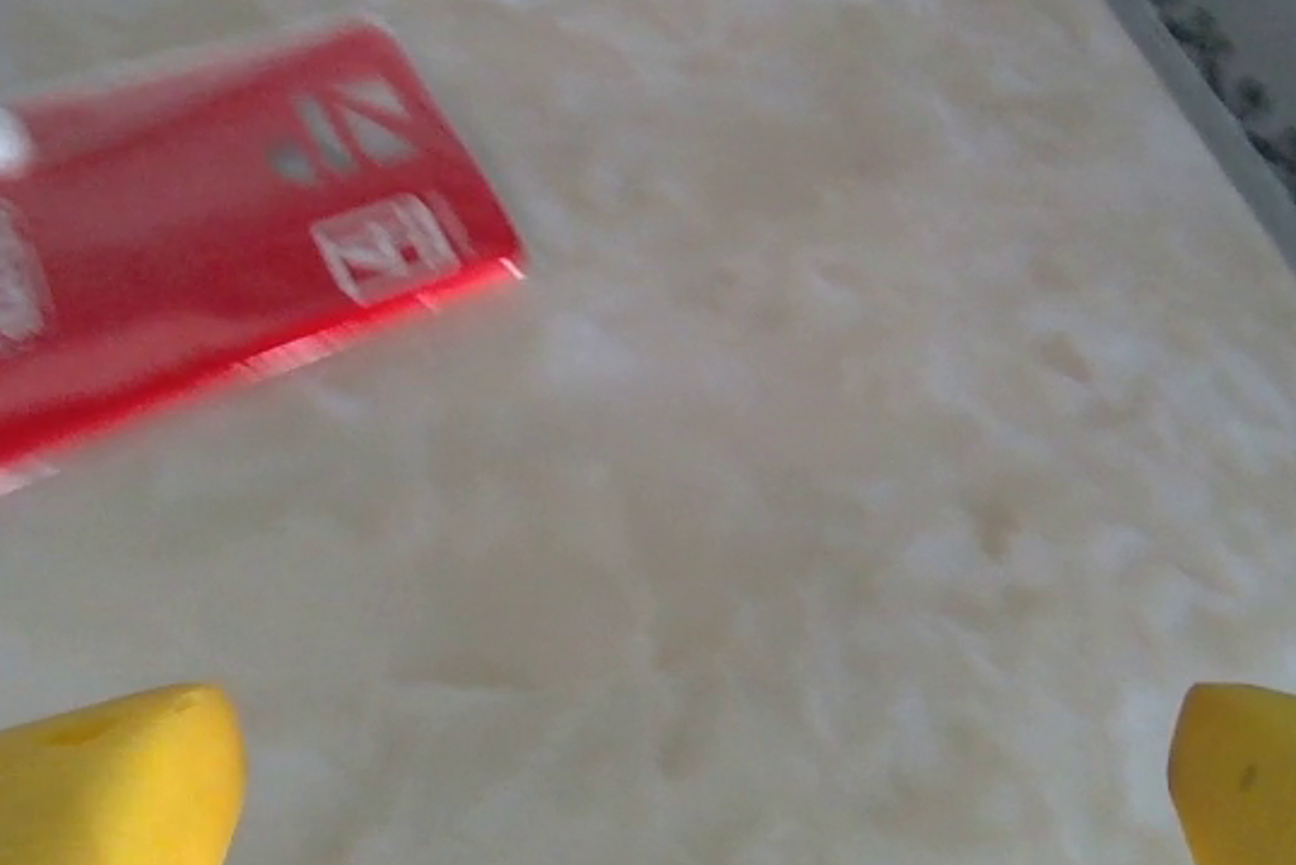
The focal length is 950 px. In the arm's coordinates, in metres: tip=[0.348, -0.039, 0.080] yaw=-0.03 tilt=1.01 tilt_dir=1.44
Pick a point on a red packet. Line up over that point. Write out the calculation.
Red packet: at (152, 271)
Going straight down, the gripper lands at: (639, 823)
Offset right in the picture ≈ -0.096 m
Offset up in the picture ≈ 0.091 m
Picture right, in the arm's axes = (cos(yaw), sin(yaw)) = (cos(-0.03), sin(-0.03)) = (1.000, -0.030)
Picture up, in the arm's axes = (-sin(yaw), cos(yaw)) = (0.030, 1.000)
Move = offset right · picture right + offset up · picture up = -0.096 · (1.000, -0.030) + 0.091 · (0.030, 1.000) = (-0.093, 0.094) m
Goal = tip + move = (0.348, -0.039) + (-0.093, 0.094) = (0.255, 0.055) m
Distance to move = √((-0.093)² + 0.094²) = 0.132 m
Lined up to begin with (within 0.02 m)? 0.132 ≥ 0.02, so no
